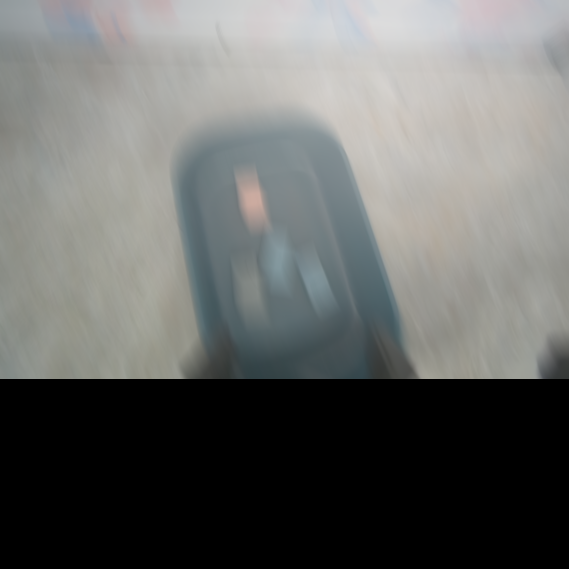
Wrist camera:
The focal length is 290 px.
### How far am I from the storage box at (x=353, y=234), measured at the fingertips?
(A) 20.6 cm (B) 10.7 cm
A

